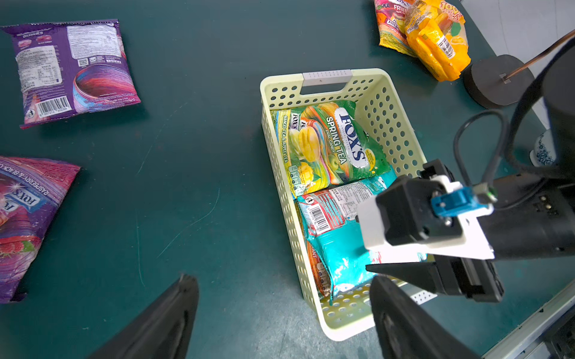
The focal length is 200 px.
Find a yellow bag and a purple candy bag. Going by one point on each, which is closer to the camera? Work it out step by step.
Yellow bag: pixel (434, 19), depth ≈ 41.6 cm
Purple candy bag: pixel (70, 56), depth ≈ 28.5 cm
Compare the depths: 28.5 < 41.6
Closer to the camera: purple candy bag
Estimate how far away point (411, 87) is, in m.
0.433
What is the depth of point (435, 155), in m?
0.394
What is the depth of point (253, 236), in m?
0.286
